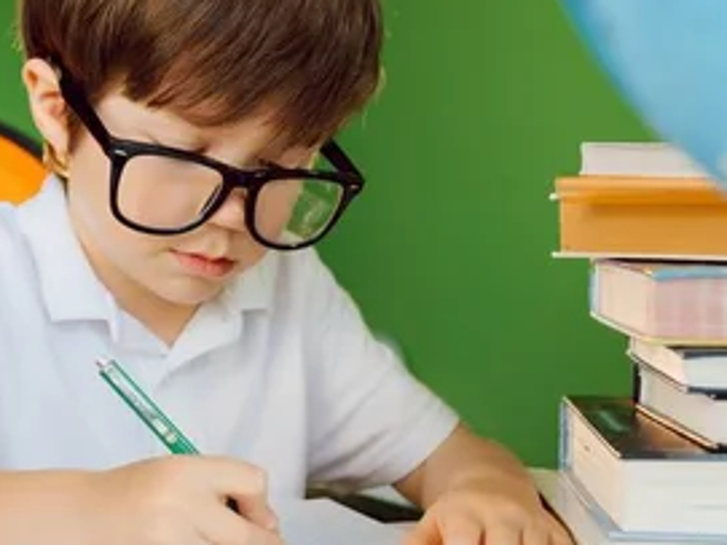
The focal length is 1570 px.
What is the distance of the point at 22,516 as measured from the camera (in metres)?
0.72

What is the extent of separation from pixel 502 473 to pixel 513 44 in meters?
0.61

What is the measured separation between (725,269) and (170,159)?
31 centimetres

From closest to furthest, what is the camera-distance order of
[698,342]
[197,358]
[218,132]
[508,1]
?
1. [698,342]
2. [218,132]
3. [197,358]
4. [508,1]

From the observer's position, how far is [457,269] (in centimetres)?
156

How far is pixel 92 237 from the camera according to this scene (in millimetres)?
1014

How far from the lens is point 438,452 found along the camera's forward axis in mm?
1058

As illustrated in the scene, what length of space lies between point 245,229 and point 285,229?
0.11m

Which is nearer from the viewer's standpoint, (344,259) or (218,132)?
(218,132)

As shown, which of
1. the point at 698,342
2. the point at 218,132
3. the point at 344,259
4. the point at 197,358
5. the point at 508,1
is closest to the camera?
the point at 698,342

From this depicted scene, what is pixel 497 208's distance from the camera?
144cm

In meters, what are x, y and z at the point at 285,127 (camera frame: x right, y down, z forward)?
(-0.05, -0.08, 0.91)

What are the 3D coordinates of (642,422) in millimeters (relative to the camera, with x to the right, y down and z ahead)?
(139, 76, 806)

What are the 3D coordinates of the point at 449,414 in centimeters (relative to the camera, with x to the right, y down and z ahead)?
(6, 10, 110)

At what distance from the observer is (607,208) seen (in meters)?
0.76

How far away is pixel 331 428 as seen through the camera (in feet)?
3.71

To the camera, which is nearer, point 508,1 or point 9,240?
point 9,240

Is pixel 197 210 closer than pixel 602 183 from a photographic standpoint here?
No

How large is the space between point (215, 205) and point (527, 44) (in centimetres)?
56

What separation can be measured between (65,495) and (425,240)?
981 millimetres

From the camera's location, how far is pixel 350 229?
2.02 m

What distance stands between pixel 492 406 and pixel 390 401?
348 millimetres

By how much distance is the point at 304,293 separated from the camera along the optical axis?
1.13 m
